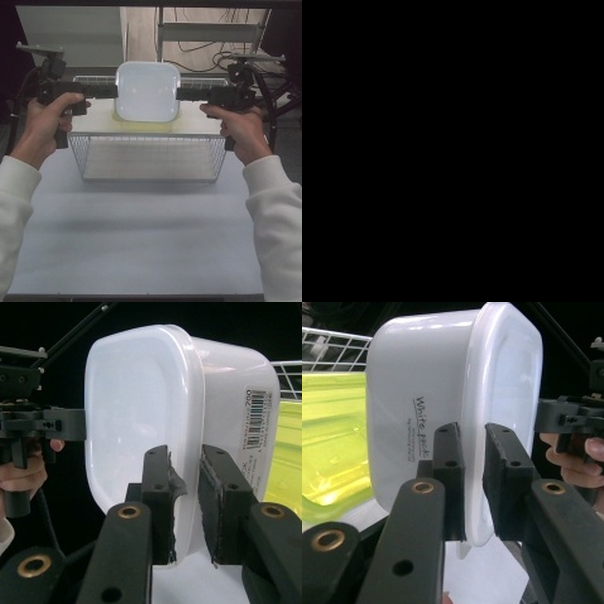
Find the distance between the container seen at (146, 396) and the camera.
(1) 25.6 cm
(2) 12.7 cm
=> 2
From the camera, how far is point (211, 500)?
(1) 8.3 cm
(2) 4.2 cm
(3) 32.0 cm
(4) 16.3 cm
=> 1
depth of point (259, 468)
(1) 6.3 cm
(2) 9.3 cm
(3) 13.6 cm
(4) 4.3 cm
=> 3
